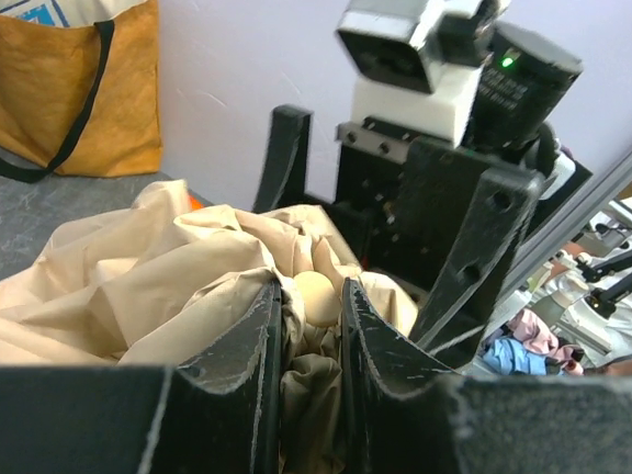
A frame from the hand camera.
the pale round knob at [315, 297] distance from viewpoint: 13.8 centimeters
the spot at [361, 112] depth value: 22.3 centimeters
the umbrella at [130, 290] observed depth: 15.6 centimeters
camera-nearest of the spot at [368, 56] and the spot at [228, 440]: The spot at [228, 440]
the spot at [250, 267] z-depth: 15.2 centimeters
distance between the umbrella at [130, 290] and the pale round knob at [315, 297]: 7.0 centimeters
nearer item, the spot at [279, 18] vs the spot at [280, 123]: The spot at [280, 123]
